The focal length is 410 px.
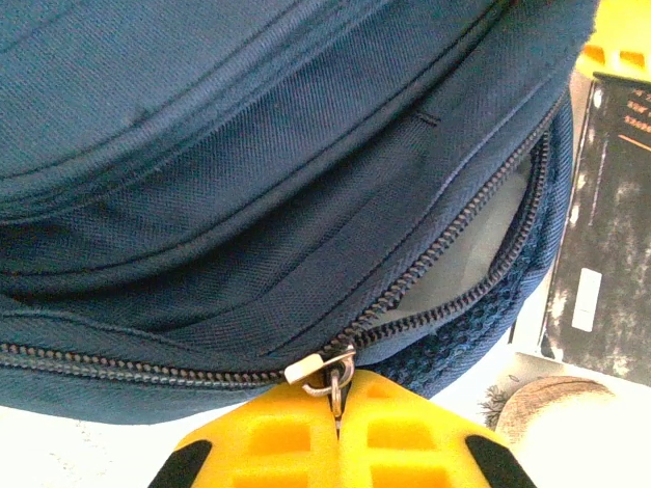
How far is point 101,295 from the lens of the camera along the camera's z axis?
10.6cm

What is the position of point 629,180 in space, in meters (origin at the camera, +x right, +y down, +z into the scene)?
(0.134, -0.028, 0.175)

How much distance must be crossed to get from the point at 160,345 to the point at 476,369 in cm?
13.2

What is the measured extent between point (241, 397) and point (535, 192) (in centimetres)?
11.4

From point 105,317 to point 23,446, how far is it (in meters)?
0.062

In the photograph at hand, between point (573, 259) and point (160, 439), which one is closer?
point (160, 439)

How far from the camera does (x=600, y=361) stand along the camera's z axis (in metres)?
0.167

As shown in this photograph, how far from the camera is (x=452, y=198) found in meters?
0.103

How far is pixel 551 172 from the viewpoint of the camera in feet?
0.471

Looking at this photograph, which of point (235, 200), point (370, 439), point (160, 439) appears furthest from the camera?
point (160, 439)

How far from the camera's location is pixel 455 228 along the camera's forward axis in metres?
0.102

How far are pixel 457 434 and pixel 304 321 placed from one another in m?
0.041

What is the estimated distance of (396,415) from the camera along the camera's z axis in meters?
0.072

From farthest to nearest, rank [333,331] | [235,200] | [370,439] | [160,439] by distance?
[160,439] > [235,200] > [333,331] > [370,439]

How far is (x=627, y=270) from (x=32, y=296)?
218 millimetres

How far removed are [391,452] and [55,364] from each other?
2.46 inches

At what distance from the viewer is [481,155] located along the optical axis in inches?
4.28

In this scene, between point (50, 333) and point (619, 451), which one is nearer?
point (50, 333)

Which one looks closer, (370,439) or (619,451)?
(370,439)

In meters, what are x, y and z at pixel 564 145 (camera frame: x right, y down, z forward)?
(0.087, -0.036, 0.145)

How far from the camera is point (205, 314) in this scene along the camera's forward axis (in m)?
0.106

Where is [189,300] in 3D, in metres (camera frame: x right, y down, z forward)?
(-0.036, 0.015, 0.108)

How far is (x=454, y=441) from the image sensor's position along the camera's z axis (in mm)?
63
